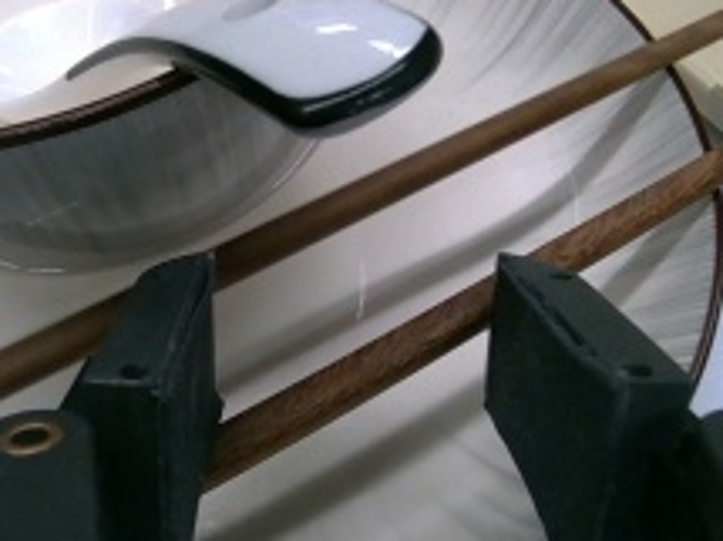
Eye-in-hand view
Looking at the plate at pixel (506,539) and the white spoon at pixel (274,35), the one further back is the plate.
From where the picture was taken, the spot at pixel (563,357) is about 8 centimeters away.
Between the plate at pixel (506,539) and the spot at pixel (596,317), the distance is 4 centimeters.
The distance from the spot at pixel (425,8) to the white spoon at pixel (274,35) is 12 centimeters.
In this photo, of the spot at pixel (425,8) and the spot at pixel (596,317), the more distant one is the spot at pixel (425,8).
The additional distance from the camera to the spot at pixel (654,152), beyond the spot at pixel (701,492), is 8 centimeters.
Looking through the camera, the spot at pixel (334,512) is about 12 centimeters away.
